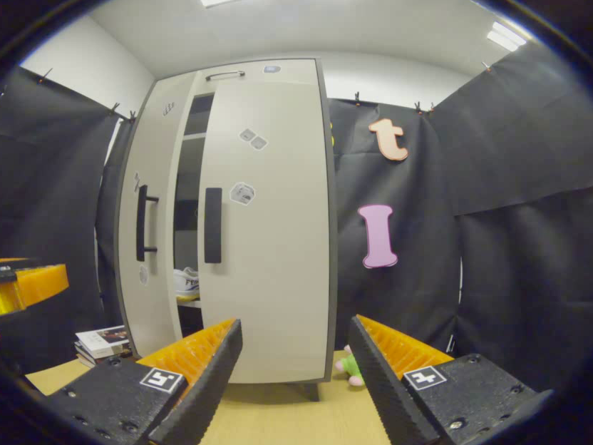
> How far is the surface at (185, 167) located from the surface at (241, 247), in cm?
48.7cm.
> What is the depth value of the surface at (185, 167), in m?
0.696m.
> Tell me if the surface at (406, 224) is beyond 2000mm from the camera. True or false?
False.
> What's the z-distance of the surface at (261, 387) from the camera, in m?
0.467m.
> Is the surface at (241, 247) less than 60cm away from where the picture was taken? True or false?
True.
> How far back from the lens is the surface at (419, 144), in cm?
104.1cm.
